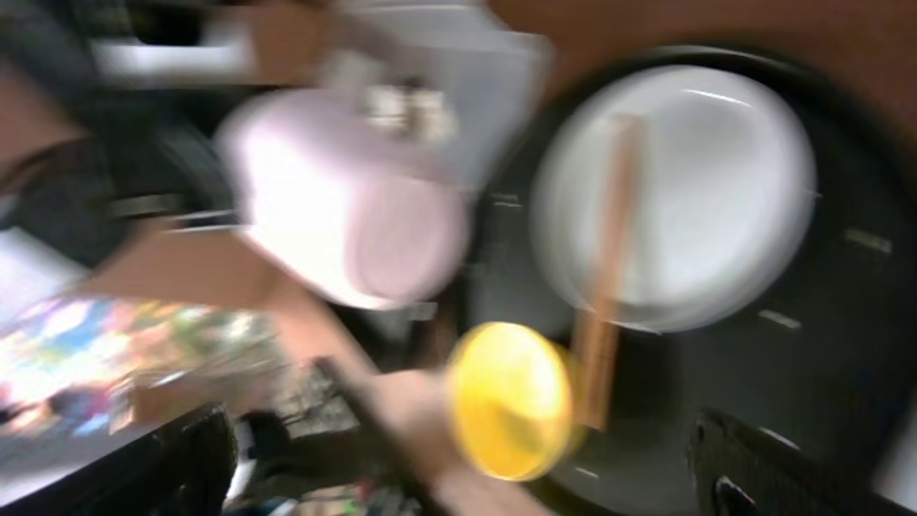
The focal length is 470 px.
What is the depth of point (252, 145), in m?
0.192
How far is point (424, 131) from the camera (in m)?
0.571
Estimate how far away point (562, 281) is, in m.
0.400
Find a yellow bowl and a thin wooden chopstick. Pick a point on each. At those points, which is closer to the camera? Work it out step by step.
Yellow bowl: at (510, 393), depth ≈ 42.1 cm
Thin wooden chopstick: at (596, 331), depth ≈ 33.7 cm
Comparison: 33.7 < 42.1
Closer: thin wooden chopstick
